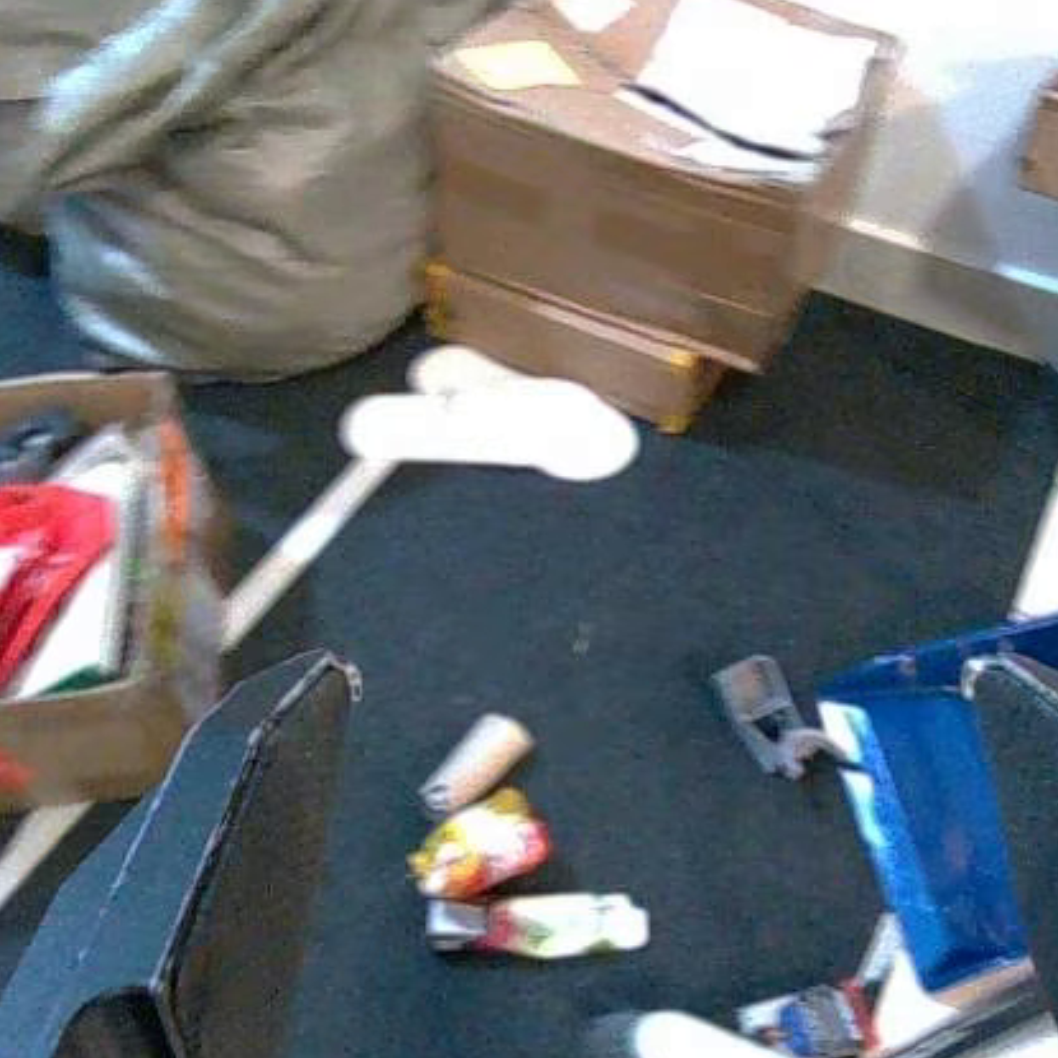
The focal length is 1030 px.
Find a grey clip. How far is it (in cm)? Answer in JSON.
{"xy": [755, 704], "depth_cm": 87.0}
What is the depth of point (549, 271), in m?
1.011
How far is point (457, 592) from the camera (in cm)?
95.6
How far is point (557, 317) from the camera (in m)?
1.037
